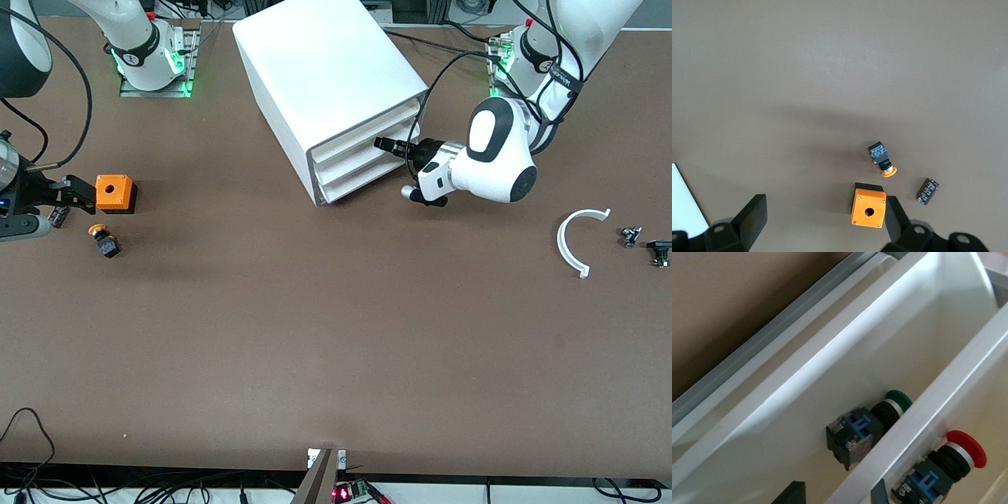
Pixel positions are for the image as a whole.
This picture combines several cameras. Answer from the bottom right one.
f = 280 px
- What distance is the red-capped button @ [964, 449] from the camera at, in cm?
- 21.7 cm, roughly.
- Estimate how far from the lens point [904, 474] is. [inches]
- Looks like 7.9 in.
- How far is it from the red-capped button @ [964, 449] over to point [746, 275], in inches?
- Straight line: 8.4 in.
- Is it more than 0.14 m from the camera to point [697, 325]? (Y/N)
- Y
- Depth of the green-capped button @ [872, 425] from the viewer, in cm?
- The camera is 21.6 cm from the green-capped button @ [872, 425].
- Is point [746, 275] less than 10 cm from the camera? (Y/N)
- N
